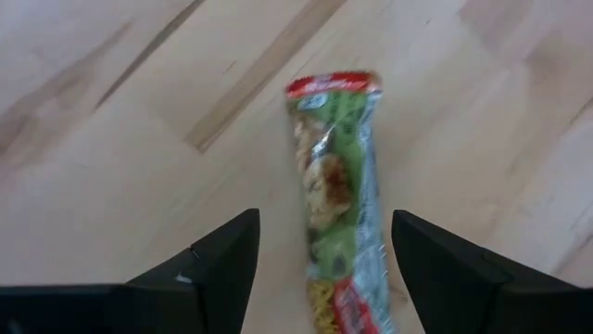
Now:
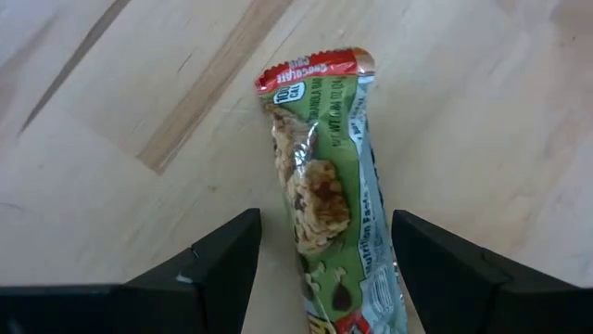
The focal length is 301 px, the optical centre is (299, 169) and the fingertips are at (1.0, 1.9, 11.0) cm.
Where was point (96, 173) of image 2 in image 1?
[151, 148]
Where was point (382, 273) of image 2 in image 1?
[372, 251]
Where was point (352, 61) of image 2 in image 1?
[365, 81]
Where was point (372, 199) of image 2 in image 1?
[369, 189]
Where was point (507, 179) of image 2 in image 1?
[480, 187]
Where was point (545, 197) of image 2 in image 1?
[510, 204]
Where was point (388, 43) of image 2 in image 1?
[395, 67]
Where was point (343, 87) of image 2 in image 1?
[356, 100]
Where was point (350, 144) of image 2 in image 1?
[359, 144]
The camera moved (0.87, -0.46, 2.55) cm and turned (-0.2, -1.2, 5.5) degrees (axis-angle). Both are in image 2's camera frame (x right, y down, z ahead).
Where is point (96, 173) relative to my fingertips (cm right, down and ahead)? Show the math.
In image 1: (151, 148)
Lens distortion: small
Without the rotation = (151, 148) rotated by (0.2, 1.2, -5.5) degrees = (157, 161)
Shift in x = 157 - 96 = 61 px
Pixels from centre = 157 - 299 = -142 px
Depth = (focal length · move right - pixels from centre · move ahead) / shift = (301 · 0.87 - (-142) · 2.55) / 61 = (261.87 - (-362.1)) / 61 = 623.97 / 61 = 10.2 cm
Right of the camera = (x - centre x) · depth / focal length = (96 - 299) · 10.2 / 301 = -6.9 cm
Down from the camera = (y - centre y) · depth / focal length = (173 - 169) · 10.2 / 301 = 0.1 cm
From the fingertips = (right, down, depth) - fingertips = (-6.9, 0.1, 10.2) - (1.0, 1.9, 11.0) = (-7.9, -1.8, -0.8) cm
Would closing now pinch that exact spot? no
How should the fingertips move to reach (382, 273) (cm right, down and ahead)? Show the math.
In image 1: (372, 251)
Lens distortion: small
Without the rotation = (372, 251) rotated by (0.2, 1.2, -5.5) degrees = (386, 243)
Shift in y = 243 - 273 = -30 px
Pixels from centre = 243 - 169 = 74 px
Depth = (focal length · move down - pixels from centre · move ahead) / shift = (301 · (-0.46) - 74 · 2.55) / (-30) = (-138.46 - 188.7) / (-30) = -327.16 / (-30) = 10.9 cm
Right of the camera = (x - centre x) · depth / focal length = (382 - 299) · 10.9 / 301 = 3.0 cm
Down from the camera = (y - centre y) · depth / focal length = (273 - 169) · 10.9 / 301 = 3.8 cm
From the fingertips = (right, down, depth) - fingertips = (3.0, 3.8, 10.9) - (1.0, 1.9, 11.0) = (2.0, 1.9, -0.1) cm
Would closing now pinch that exact spot? maybe
